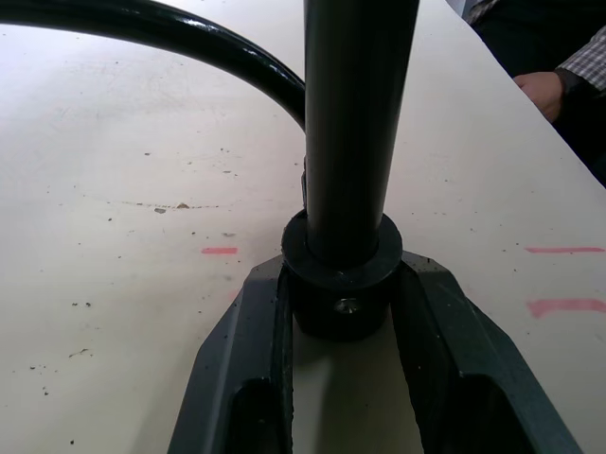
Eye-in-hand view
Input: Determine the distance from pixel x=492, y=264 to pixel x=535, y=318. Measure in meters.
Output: 0.019m
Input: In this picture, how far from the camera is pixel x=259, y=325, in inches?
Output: 2.6in
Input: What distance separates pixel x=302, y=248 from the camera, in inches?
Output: 3.3in
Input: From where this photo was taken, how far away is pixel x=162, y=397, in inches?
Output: 3.4in
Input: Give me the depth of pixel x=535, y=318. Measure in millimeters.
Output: 101mm
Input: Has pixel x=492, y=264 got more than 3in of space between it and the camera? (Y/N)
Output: Y
